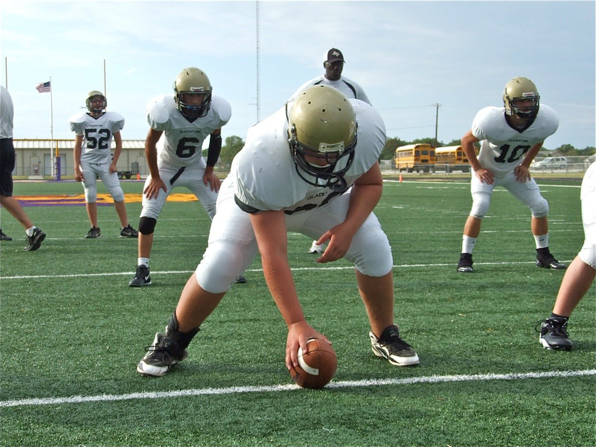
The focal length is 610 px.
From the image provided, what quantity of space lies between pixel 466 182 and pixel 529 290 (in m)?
26.1

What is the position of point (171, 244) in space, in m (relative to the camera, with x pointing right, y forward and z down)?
(-1.66, 7.98, 0.28)

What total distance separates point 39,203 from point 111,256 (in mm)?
9934

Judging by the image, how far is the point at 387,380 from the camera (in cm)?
301

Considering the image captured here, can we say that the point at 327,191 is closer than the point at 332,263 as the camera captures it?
Yes

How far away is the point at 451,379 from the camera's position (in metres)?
3.02

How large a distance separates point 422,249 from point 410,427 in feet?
16.8

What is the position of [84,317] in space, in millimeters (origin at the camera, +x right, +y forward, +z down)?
(-1477, 4215, 647)

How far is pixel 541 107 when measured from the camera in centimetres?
600

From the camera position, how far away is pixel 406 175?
4653cm

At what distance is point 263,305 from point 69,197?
15.6 metres

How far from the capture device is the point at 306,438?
2.35m

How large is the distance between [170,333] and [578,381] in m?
2.06

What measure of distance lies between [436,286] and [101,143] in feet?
18.9

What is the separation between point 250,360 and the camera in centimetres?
331

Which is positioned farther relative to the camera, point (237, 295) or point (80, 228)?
point (80, 228)

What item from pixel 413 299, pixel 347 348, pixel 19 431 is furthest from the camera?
pixel 413 299

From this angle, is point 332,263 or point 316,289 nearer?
point 316,289

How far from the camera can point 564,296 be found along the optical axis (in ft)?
11.7

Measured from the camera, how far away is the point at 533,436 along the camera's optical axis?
7.80 ft

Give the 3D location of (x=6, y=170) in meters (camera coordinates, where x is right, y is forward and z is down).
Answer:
(-3.35, 7.01, -0.61)

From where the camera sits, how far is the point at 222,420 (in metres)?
2.52

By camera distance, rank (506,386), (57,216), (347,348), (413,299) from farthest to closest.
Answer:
(57,216) > (413,299) > (347,348) > (506,386)
